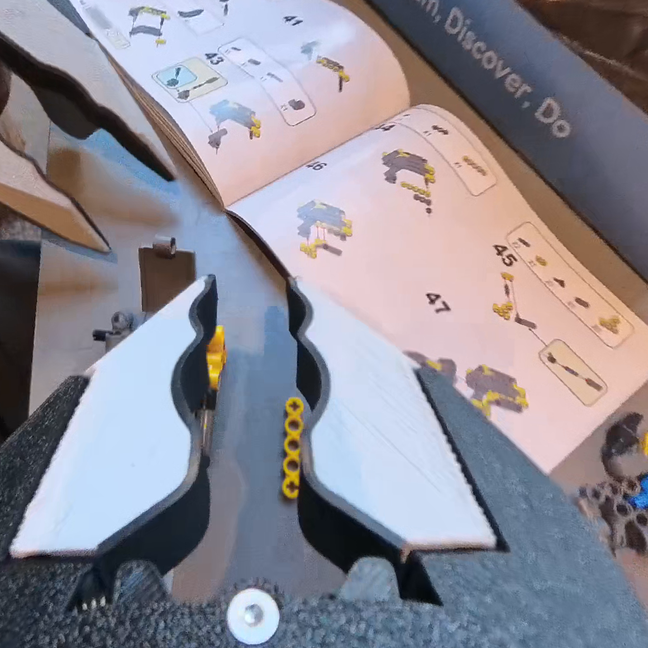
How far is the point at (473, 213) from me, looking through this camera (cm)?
Around 23.6 cm
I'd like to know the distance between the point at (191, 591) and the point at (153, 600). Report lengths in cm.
Around 12.5 cm
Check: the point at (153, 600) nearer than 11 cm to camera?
Yes
